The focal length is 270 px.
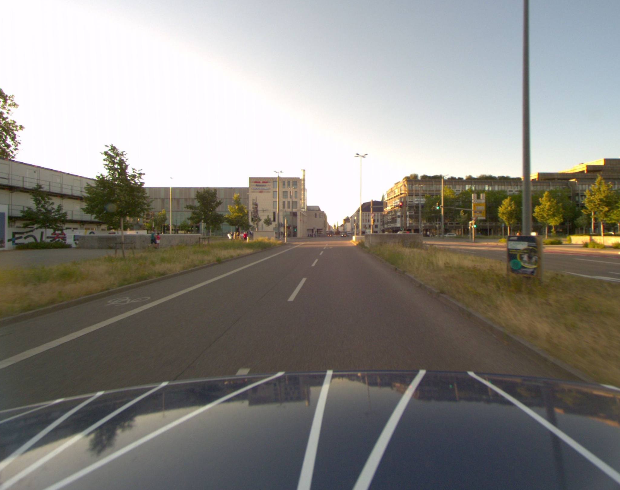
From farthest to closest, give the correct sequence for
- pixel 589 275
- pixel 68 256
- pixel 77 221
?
pixel 77 221 > pixel 68 256 > pixel 589 275

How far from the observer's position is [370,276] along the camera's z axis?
9.67 meters

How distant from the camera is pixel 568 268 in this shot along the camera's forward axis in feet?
34.7

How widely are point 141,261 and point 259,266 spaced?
6.16 metres

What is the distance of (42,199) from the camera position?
91.0 feet

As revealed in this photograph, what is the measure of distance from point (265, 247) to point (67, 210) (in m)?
26.5

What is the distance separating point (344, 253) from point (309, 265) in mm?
5760

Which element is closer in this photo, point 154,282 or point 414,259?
point 154,282

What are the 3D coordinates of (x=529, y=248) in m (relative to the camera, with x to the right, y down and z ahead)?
(4.73, 0.08, 5.53)

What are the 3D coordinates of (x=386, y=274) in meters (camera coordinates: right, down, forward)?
(2.87, 1.07, 10.00)

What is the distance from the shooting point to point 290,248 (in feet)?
87.0

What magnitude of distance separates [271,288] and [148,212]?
435 inches

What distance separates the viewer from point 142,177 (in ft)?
50.6

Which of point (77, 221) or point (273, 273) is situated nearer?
point (273, 273)

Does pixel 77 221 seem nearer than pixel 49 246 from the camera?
No

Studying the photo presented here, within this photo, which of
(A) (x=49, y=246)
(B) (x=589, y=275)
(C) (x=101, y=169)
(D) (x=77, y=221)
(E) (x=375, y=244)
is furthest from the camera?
(D) (x=77, y=221)

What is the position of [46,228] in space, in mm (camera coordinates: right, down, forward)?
(-24825, -1602, 28122)

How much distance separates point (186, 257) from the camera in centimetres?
1407

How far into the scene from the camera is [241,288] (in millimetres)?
8571

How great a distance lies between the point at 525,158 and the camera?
5.57 meters

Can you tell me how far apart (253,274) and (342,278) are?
12.5 feet

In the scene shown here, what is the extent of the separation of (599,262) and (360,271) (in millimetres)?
12999

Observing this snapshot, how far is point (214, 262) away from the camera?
1438cm
